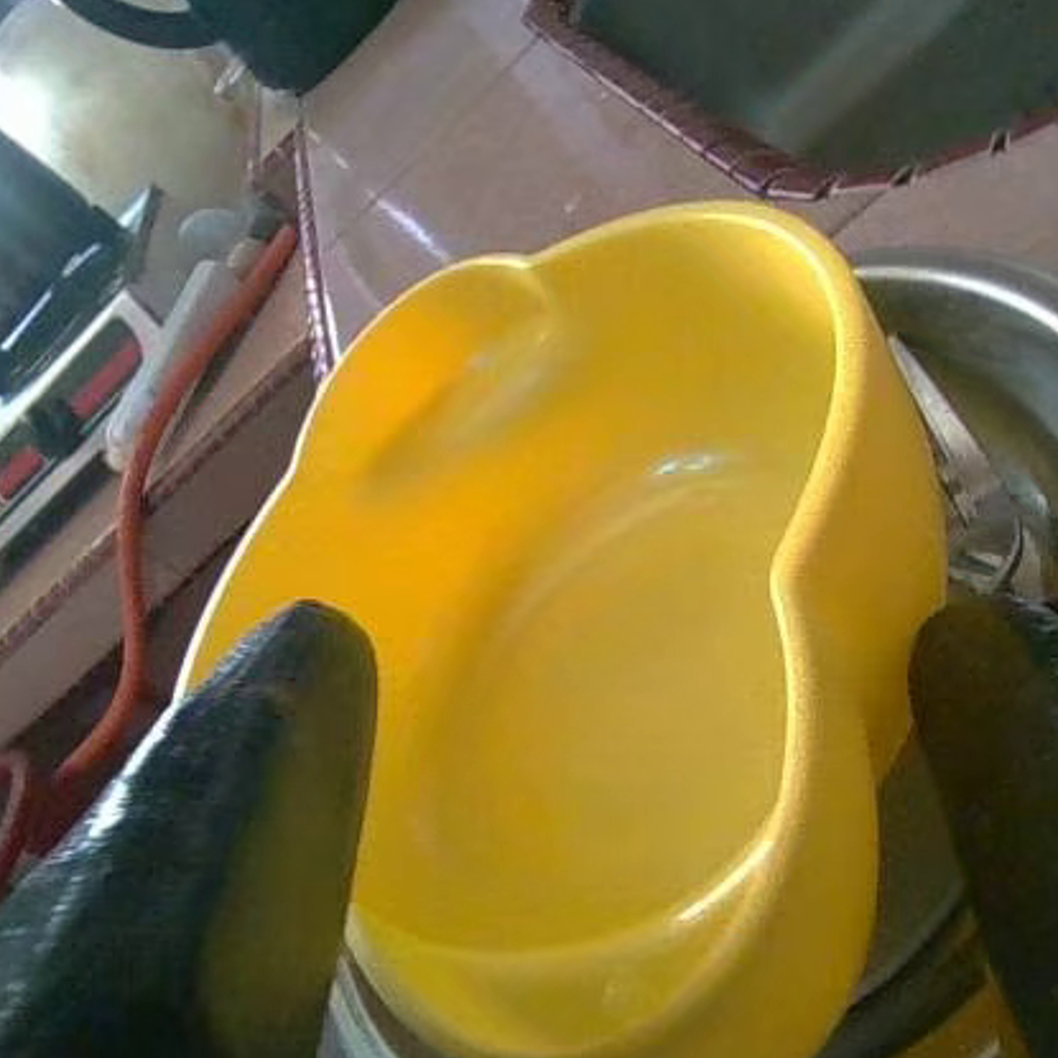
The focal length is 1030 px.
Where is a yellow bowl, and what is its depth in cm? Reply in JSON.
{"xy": [610, 623], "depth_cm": 16.7}
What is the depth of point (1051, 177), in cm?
18.7
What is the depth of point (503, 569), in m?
0.183
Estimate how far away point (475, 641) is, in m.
0.180
